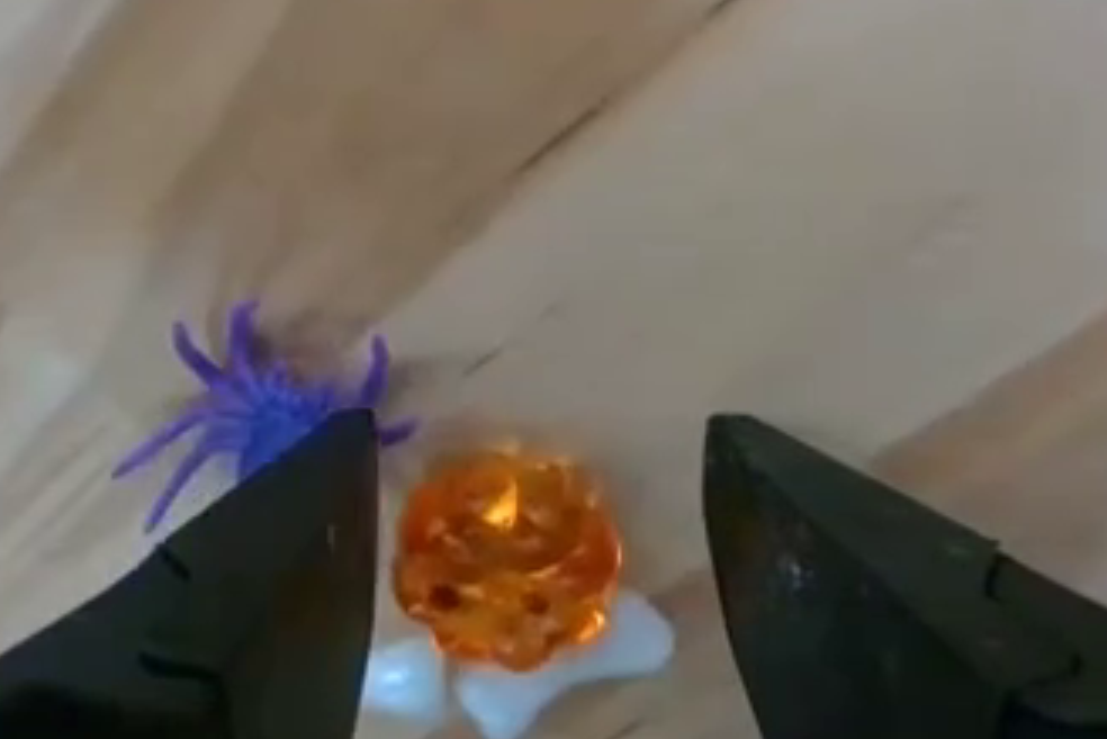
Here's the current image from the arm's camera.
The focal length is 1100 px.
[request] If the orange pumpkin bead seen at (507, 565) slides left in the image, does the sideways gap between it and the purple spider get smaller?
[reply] Yes.
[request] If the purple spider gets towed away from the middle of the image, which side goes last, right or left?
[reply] Right.
